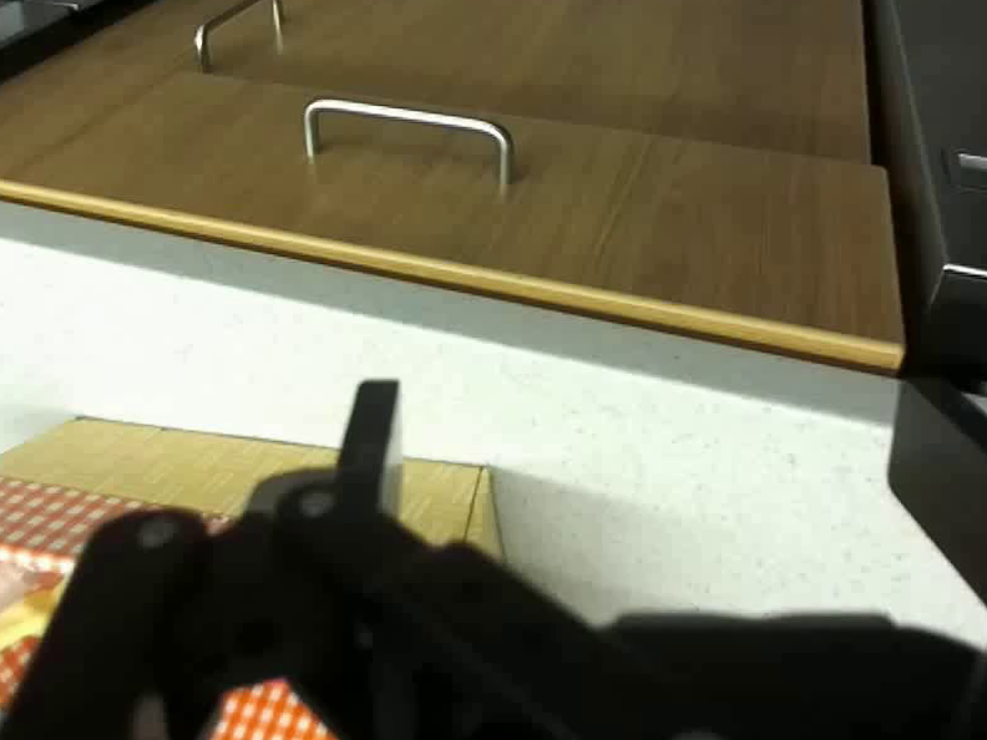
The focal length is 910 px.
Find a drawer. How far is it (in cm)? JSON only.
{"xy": [708, 239], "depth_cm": 40.4}
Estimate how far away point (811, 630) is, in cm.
9.6
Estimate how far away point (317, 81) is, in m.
0.613
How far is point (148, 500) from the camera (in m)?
0.379
